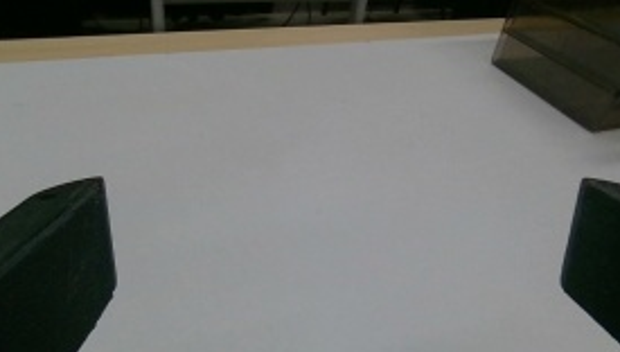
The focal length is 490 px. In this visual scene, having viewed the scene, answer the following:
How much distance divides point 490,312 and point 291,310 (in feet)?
0.323

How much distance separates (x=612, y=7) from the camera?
37.4 centimetres

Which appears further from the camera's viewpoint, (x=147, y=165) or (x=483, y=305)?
(x=147, y=165)

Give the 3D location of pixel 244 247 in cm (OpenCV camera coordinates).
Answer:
(-3.4, 3.7, 25.5)

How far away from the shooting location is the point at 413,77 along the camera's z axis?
1.472ft

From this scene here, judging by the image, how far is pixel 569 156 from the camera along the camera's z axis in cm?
37.0

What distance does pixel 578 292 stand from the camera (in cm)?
9.6

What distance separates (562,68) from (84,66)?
395mm

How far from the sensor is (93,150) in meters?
0.305

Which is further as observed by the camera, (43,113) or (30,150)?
(43,113)

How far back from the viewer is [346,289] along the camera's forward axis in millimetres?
240

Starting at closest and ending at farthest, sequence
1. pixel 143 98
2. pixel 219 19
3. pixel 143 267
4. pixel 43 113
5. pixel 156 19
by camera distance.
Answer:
pixel 143 267 → pixel 43 113 → pixel 143 98 → pixel 156 19 → pixel 219 19

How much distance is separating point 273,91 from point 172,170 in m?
0.129

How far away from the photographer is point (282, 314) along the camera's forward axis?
0.734ft

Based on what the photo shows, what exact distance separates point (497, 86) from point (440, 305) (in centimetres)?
28.0

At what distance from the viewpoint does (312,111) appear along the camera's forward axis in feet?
1.237

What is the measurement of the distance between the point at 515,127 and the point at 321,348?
0.885ft

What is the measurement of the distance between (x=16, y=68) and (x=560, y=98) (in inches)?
17.46

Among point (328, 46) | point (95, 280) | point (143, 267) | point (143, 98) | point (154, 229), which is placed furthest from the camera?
point (328, 46)

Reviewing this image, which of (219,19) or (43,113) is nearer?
(43,113)

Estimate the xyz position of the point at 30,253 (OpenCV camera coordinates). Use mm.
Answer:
(-39, 11, 67)

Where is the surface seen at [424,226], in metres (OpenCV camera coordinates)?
(0.067, 0.030, 0.285)

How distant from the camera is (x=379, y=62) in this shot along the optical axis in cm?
46.7
